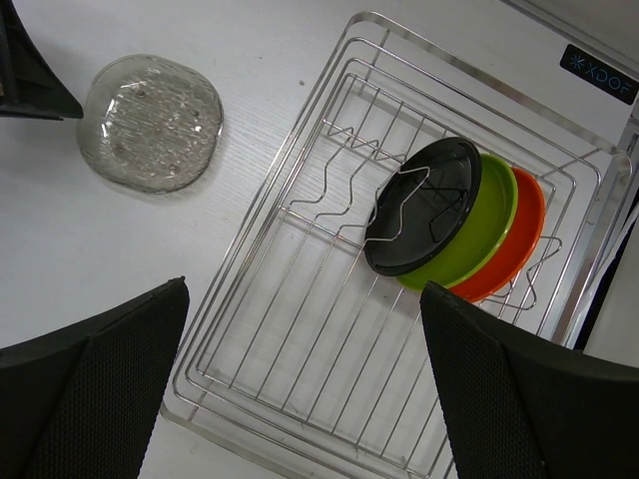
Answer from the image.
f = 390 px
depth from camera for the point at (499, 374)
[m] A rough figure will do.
Close to 0.09 meters.
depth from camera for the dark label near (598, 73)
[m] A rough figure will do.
Close to 0.49 meters.
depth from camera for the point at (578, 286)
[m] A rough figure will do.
Close to 0.48 meters.
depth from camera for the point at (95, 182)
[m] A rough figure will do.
Close to 0.43 meters.
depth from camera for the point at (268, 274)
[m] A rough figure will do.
Close to 0.44 meters.
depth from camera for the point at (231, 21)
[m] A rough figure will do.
Close to 0.45 meters.
